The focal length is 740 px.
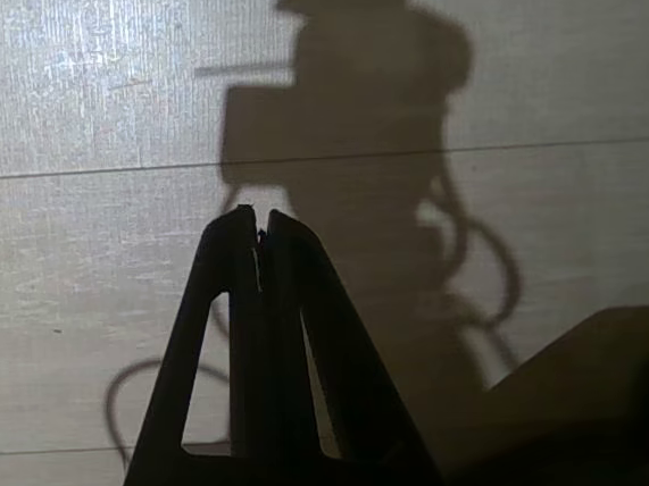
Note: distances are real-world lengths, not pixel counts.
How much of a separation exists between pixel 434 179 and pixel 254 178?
0.365 ft

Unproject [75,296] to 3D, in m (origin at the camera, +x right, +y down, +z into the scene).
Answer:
(-0.160, 0.034, 0.458)

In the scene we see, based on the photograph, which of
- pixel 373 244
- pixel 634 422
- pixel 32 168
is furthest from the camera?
pixel 634 422

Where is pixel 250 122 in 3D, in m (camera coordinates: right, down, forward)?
(-0.046, -0.073, 0.445)

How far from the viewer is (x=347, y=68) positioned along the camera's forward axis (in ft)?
1.46

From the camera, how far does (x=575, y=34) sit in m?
0.46

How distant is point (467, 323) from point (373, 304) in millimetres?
64

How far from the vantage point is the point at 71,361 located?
470mm

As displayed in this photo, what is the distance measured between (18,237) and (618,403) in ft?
1.37

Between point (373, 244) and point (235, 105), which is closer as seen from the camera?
point (235, 105)

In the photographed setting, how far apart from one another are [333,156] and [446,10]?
4.06 inches

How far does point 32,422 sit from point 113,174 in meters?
0.18

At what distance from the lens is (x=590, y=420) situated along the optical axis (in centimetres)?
54.1

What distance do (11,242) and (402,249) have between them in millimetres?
248

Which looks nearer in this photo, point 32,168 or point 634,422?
point 32,168

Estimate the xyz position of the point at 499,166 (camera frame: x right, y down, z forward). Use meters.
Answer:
(0.104, -0.047, 0.480)

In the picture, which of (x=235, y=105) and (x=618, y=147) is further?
(x=618, y=147)

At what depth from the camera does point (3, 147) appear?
424 mm

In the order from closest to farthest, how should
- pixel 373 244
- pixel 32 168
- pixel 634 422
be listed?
pixel 32 168 → pixel 373 244 → pixel 634 422

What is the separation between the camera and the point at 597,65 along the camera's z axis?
470 millimetres

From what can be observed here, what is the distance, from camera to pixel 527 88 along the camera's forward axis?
0.47 meters

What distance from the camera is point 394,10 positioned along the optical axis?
441 millimetres

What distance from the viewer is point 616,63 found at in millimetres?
472
